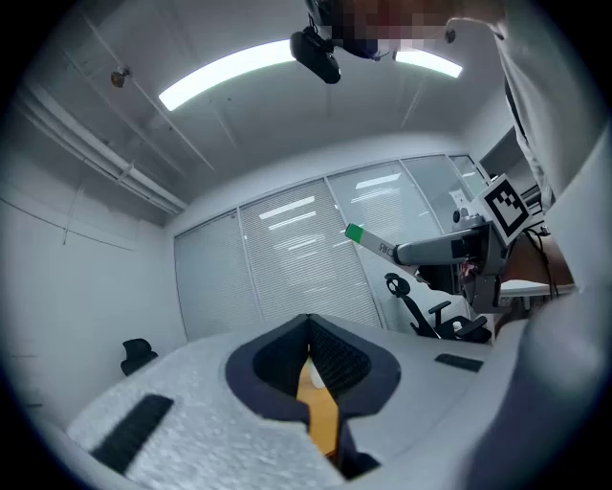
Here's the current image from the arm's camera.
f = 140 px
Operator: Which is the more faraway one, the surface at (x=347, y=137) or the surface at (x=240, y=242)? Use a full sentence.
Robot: Of the surface at (x=347, y=137) and the surface at (x=240, y=242), the one sitting further away is the surface at (x=347, y=137).
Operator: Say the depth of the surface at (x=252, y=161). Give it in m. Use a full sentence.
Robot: The surface at (x=252, y=161) sits 1.77 metres from the camera.
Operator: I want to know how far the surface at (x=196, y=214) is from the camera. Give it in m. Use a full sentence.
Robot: The distance from the camera to the surface at (x=196, y=214) comes out to 1.65 metres.
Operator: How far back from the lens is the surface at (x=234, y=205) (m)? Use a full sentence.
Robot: Measured from the camera, the surface at (x=234, y=205) is 1.60 metres away.
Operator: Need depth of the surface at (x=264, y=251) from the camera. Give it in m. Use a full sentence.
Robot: The scene depth at the surface at (x=264, y=251) is 1.46 metres.
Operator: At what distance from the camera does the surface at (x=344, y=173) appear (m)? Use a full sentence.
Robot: Measured from the camera, the surface at (x=344, y=173) is 1.61 metres away.
